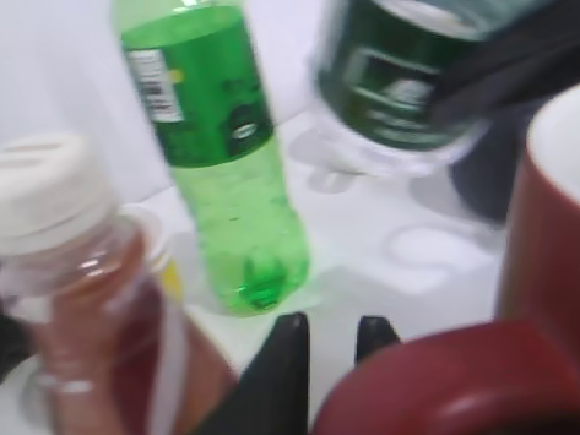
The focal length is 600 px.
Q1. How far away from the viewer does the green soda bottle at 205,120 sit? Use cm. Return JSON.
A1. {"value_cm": 26.6}

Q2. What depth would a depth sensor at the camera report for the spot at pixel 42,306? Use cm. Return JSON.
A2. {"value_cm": 14.3}

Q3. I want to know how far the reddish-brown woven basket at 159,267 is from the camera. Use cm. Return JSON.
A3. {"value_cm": null}

